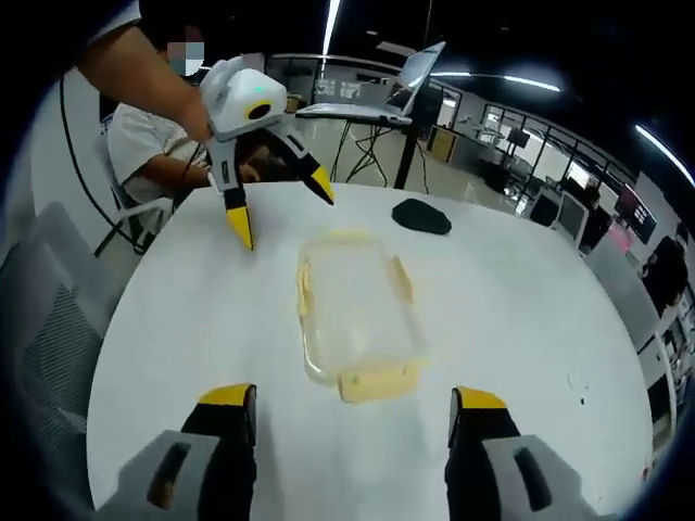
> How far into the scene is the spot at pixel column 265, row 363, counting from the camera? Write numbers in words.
seven inches
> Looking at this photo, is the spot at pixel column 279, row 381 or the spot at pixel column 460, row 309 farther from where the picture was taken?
the spot at pixel column 460, row 309
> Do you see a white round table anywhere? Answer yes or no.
yes
